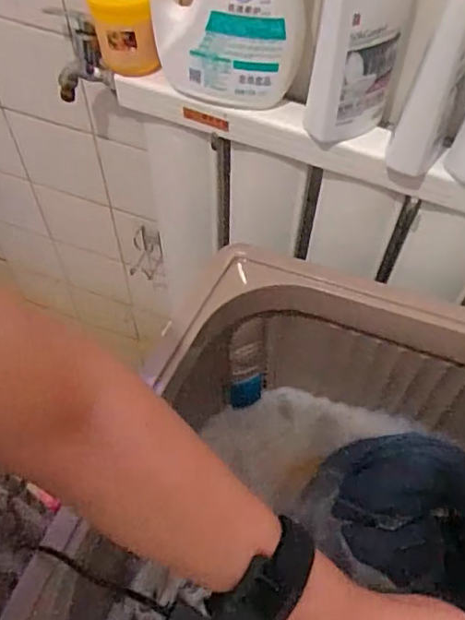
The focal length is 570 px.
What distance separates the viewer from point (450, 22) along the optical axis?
1.470 ft

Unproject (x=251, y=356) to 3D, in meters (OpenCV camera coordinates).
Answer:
(0.025, 0.061, 0.755)

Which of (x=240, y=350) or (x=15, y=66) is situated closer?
(x=240, y=350)

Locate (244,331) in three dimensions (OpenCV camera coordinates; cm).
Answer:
(1.6, 2.7, 71.1)

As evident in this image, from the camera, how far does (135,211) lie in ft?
3.295

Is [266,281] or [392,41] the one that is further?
[266,281]

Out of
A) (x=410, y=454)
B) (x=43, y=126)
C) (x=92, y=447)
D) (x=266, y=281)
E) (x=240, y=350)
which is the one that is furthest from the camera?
(x=43, y=126)

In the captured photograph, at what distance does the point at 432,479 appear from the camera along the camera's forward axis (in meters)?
0.778

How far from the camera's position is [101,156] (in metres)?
0.927

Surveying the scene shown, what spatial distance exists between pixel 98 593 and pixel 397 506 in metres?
0.398

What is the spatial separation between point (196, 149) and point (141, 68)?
15.2 centimetres

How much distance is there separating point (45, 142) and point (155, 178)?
210 millimetres

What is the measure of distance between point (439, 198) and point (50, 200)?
2.465 ft

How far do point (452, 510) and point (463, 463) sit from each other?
0.066 metres

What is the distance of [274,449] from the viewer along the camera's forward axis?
0.854 meters

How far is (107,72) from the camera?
689 mm

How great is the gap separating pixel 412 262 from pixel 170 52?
37.6cm

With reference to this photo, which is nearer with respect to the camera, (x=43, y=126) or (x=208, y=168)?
(x=208, y=168)

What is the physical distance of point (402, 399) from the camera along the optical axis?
825 millimetres

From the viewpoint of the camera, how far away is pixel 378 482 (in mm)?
799

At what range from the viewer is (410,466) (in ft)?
2.620

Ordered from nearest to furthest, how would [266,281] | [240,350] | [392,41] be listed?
[392,41], [266,281], [240,350]

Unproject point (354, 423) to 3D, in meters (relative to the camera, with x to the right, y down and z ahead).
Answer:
(0.183, 0.169, 0.855)
